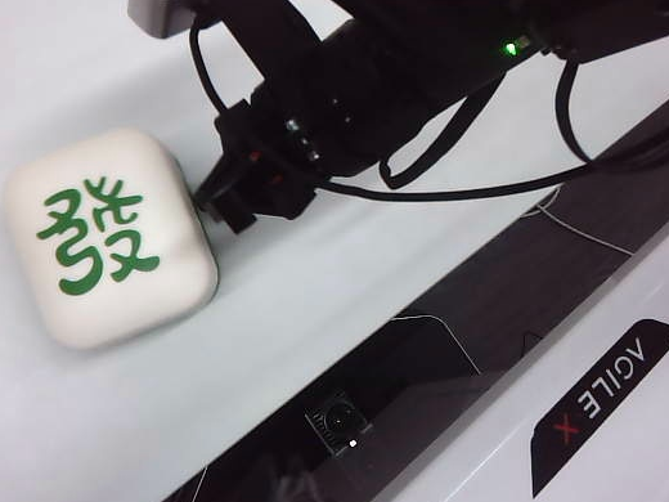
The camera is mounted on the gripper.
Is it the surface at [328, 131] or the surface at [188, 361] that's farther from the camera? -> surface at [188, 361]
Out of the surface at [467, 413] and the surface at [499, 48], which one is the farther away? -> surface at [467, 413]
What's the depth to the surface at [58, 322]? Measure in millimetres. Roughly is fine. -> 287
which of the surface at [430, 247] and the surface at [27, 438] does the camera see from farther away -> surface at [430, 247]
